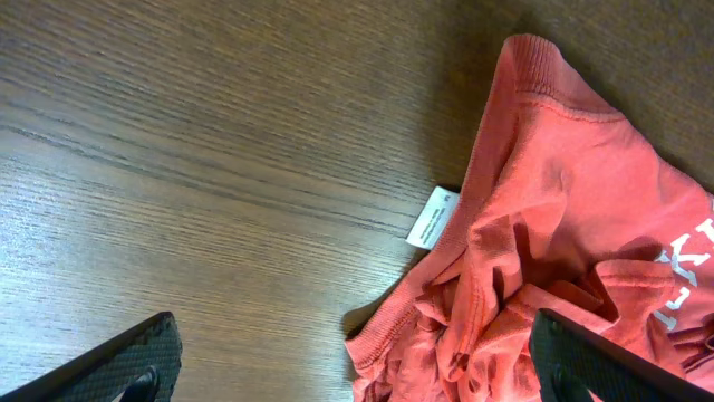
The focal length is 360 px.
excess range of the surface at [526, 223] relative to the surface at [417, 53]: 1.1 in
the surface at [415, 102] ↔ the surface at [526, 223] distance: 3.1 in
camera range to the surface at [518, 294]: 6.9 in
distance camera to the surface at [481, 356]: 7.0 in
